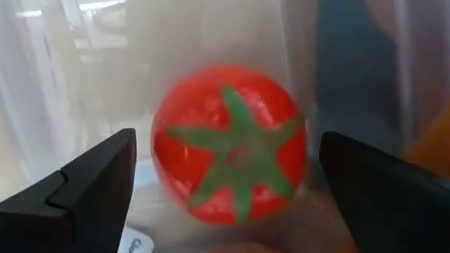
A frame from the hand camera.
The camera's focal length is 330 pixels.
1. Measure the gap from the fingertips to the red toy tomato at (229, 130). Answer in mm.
11
